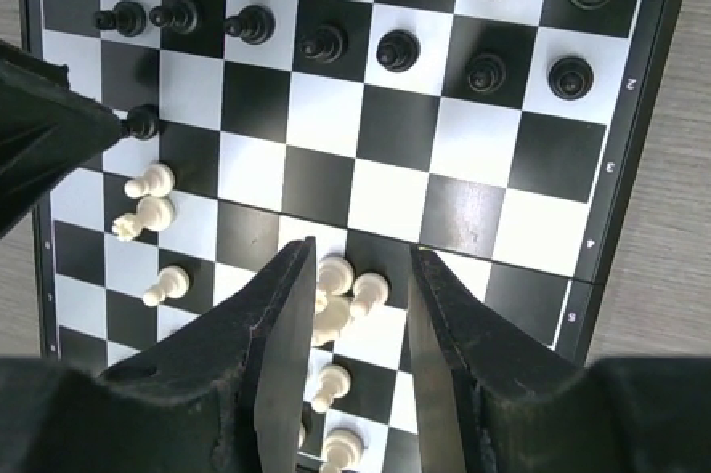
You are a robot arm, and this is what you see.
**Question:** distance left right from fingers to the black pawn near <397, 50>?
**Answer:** Right by 1.2 cm

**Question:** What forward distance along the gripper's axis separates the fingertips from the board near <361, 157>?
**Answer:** 9.5 cm

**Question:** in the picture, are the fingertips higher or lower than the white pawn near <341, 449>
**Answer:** Higher

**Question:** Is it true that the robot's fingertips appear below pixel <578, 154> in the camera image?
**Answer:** Yes

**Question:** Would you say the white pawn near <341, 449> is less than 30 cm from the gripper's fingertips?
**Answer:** Yes

